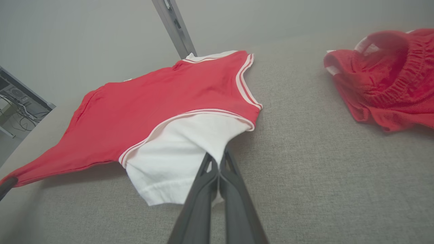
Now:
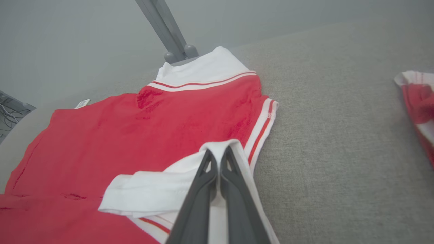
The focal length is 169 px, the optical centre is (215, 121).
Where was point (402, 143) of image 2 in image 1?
[322, 81]
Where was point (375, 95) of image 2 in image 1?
[312, 64]
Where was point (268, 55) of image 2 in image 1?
[255, 52]
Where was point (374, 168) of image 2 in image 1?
[306, 91]
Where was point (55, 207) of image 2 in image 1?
[113, 135]
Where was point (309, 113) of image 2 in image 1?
[275, 74]
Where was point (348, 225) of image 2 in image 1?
[291, 113]
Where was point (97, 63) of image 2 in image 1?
[121, 71]
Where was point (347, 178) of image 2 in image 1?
[292, 97]
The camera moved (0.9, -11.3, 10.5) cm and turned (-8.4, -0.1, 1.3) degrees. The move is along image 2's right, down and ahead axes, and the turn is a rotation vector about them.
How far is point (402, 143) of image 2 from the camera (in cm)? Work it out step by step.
Same point in image 1: (322, 81)
Lens distortion: too large to triangulate
Estimated depth ≈ 12.3 cm
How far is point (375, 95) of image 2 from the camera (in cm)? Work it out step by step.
Same point in image 1: (312, 64)
Lens distortion: too large to triangulate
Estimated depth ≈ 15.1 cm
